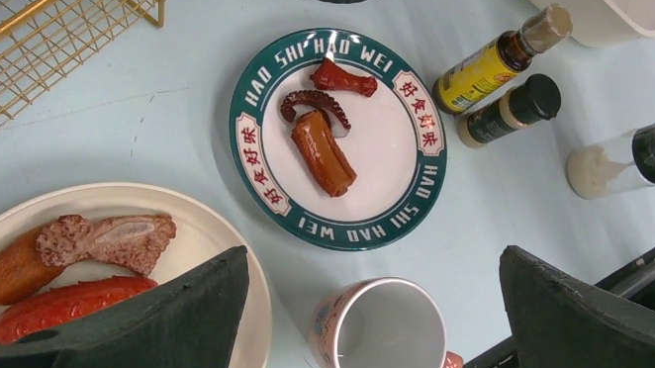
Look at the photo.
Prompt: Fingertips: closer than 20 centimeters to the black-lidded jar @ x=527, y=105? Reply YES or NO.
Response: NO

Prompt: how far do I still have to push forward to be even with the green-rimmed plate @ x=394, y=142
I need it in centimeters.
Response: 22.3

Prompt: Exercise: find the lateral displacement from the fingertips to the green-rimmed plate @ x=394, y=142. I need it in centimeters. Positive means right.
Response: +1.7

